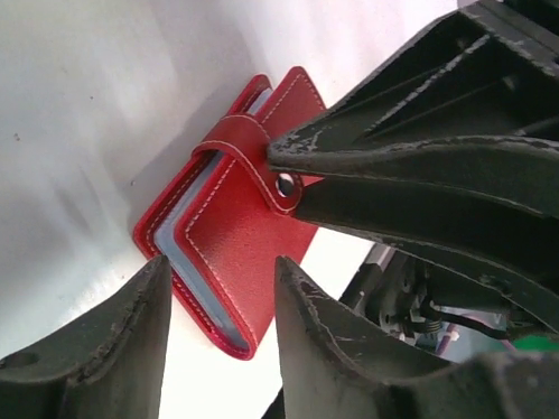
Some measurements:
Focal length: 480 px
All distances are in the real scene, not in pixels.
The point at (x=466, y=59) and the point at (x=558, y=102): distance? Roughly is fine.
That's roughly 33 millimeters.
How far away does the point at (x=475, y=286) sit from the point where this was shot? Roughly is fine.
Roughly 360 millimeters from the viewpoint.
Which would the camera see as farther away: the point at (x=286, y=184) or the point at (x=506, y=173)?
The point at (x=286, y=184) is the more distant one.
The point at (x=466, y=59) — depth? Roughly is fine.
148 millimeters from the camera.
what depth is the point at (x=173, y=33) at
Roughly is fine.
Roughly 175 millimeters from the viewpoint.
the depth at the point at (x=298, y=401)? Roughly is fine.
I'd estimate 97 millimeters.
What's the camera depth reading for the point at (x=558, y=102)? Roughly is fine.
The point at (x=558, y=102) sits about 122 millimeters away.
